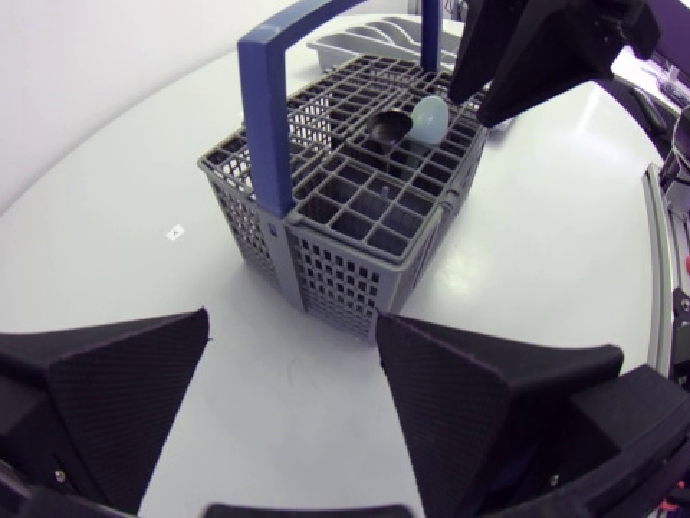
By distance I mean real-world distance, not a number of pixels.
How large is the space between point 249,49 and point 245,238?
5.71 inches

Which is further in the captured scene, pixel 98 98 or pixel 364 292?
pixel 98 98

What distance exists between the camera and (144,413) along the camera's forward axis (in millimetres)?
60

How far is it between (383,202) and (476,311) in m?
0.152

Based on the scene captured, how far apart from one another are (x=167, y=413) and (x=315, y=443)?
16.1 cm

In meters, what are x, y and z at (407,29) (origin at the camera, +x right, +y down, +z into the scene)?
(0.156, -0.503, 0.588)

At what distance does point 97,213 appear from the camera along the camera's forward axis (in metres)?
0.324

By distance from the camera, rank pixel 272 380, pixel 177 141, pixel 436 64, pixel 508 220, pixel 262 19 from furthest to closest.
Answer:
pixel 262 19, pixel 177 141, pixel 508 220, pixel 436 64, pixel 272 380

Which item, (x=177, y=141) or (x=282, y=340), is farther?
(x=177, y=141)

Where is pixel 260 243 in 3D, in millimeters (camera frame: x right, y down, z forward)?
(-56, -10, 211)

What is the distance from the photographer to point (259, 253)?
0.230m

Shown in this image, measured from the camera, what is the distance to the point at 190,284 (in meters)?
0.274

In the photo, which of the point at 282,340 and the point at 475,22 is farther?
the point at 282,340

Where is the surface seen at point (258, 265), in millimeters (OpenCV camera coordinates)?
(-72, 6, 263)

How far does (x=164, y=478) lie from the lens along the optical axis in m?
0.177

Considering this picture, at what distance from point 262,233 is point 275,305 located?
0.273 ft

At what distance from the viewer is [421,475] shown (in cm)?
6.8

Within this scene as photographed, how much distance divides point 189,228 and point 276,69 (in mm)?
244

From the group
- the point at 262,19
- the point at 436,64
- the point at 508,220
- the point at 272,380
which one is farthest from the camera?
the point at 262,19

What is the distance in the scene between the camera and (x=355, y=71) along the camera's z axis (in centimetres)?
25.8

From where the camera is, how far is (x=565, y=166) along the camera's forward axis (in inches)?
14.79

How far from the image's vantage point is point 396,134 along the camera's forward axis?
189mm

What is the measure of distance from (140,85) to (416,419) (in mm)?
694
